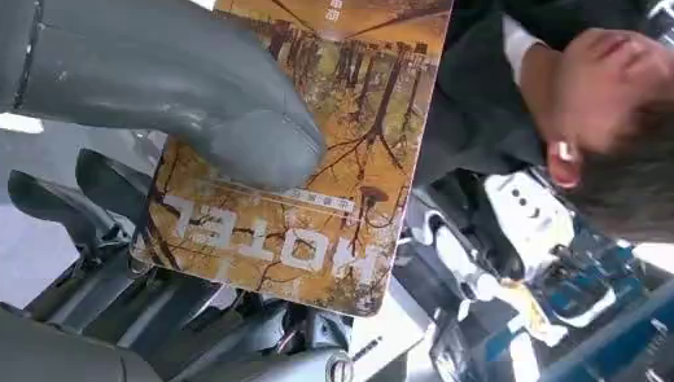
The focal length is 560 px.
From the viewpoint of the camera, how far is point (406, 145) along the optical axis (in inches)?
4.75

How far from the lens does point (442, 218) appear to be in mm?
2077

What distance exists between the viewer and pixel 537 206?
202.6cm

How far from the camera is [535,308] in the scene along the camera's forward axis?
2155 millimetres

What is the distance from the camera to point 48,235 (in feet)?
7.900

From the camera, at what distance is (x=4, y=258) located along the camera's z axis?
2.297m

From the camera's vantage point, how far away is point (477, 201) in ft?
6.940
